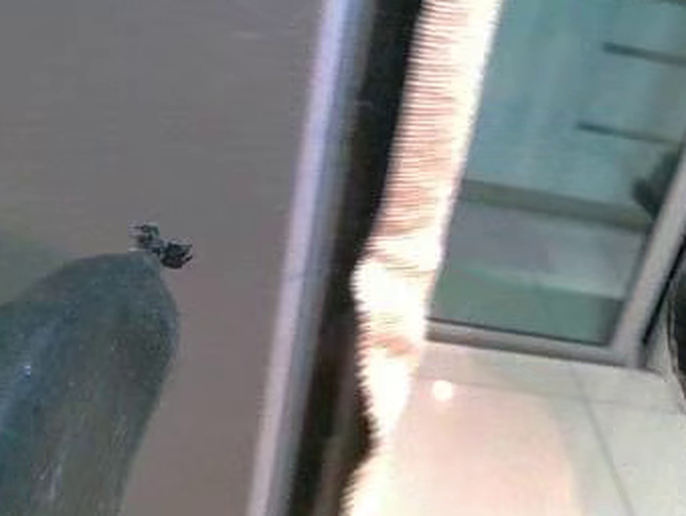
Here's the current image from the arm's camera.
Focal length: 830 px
Operator: Say whether the spot at pixel 134,96 is located less than 10 centimetres from the camera that shot this. (yes/no)
Robot: no
Operator: The spot at pixel 436,195 is how far from the camera?
Robot: 21.4 centimetres
Operator: How far would I have to move to get from the spot at pixel 274,21 to the spot at pixel 134,96 in a straight line?
Robot: 3.7 centimetres
Operator: Roughly how far is the spot at pixel 264,458 from the spot at pixel 436,195 in the actual scene?
Robot: 9.2 centimetres
Operator: Any idea how far the spot at pixel 7,5 is from the spot at pixel 39,243?
Robot: 5.9 centimetres
Operator: Where along the depth axis is the spot at pixel 251,486, counting from the camera?
Robot: 24.8 centimetres
Operator: Compare the depth of the spot at pixel 39,243 and the spot at pixel 7,5; which is closer to the camera?
Robot: the spot at pixel 7,5
Operator: What distance is the spot at pixel 264,458 from the camera at?
Robot: 24.1 centimetres
